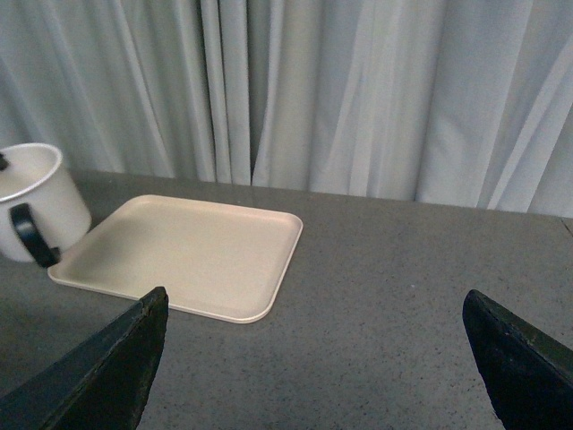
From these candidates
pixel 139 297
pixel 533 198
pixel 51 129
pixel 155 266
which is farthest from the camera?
pixel 51 129

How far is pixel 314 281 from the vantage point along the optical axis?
0.45 m

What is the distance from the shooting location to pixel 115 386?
0.07 meters

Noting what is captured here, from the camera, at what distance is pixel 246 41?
1.738ft

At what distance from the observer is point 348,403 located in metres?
0.32

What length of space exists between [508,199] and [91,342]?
63.0cm

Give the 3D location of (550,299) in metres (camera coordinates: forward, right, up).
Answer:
(0.422, 0.315, -0.096)

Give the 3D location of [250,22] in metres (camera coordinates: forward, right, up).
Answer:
(0.525, -0.054, 0.291)

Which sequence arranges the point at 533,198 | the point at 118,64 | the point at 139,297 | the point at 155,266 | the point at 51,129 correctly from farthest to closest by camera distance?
the point at 51,129, the point at 118,64, the point at 533,198, the point at 155,266, the point at 139,297

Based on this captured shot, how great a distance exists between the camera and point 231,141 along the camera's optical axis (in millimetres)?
638

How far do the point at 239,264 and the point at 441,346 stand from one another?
0.857 ft

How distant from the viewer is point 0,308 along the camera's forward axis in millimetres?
417

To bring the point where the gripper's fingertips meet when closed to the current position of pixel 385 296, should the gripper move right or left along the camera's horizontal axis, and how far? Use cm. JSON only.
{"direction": "right", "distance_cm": 11.0}

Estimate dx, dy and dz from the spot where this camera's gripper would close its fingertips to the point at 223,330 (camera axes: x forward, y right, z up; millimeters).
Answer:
(286, -77, -98)

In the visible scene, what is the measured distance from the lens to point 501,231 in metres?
0.54

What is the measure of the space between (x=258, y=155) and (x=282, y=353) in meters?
0.37

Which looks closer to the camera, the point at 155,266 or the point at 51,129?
the point at 155,266

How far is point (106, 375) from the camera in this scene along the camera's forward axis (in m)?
0.07

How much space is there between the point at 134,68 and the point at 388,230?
1.610 feet

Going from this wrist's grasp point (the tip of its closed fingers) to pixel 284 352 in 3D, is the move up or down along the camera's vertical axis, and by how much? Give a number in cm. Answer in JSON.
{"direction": "down", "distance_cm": 11.3}

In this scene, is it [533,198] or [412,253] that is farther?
[533,198]

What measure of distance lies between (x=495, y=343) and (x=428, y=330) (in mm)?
330

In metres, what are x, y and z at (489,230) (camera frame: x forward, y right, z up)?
(0.545, 0.312, -0.017)

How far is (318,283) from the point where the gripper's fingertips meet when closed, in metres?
0.35

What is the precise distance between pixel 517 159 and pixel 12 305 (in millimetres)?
697

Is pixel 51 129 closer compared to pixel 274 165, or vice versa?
pixel 274 165

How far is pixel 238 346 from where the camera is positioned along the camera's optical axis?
1.210 feet
